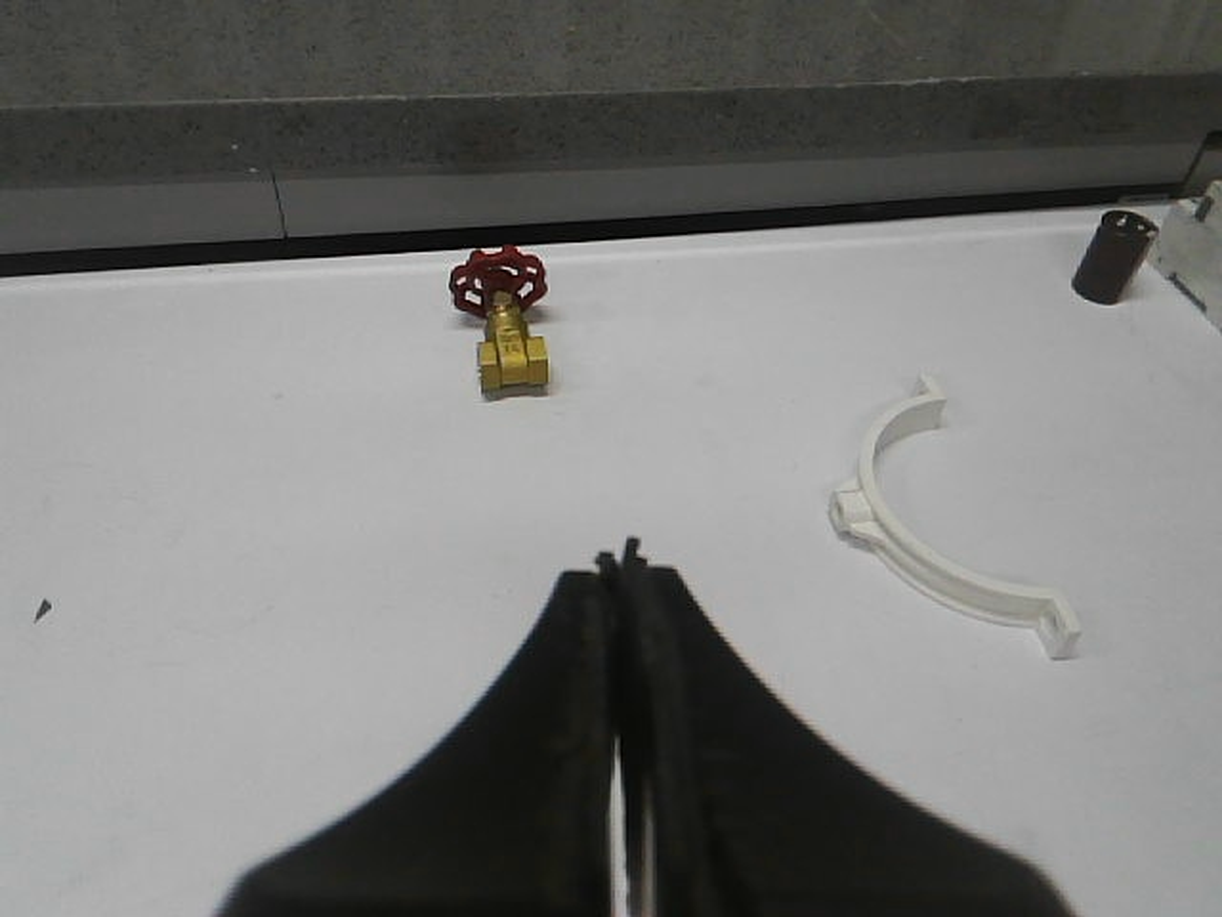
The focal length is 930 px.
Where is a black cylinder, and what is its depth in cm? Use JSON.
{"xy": [1121, 239], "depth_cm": 52.4}
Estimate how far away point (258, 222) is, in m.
0.53
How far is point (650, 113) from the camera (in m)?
0.52
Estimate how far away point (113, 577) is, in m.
0.38
